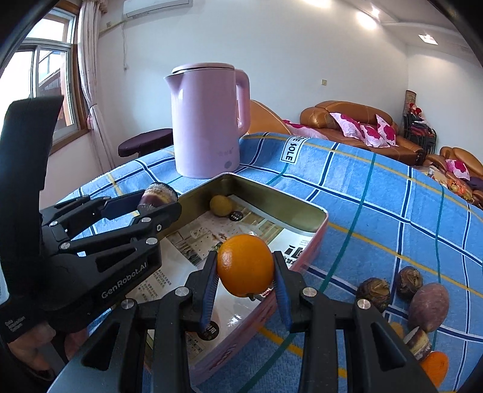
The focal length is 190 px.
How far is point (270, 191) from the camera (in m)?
0.213
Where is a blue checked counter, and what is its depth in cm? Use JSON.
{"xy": [377, 193], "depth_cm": 24.2}
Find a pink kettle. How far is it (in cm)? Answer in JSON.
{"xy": [208, 120], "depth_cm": 28.6}
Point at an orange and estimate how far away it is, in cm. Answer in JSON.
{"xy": [245, 265], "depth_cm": 10.0}
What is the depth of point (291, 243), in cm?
19.6
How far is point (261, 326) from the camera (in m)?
0.125
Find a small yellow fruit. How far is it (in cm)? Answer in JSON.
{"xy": [221, 206], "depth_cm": 23.2}
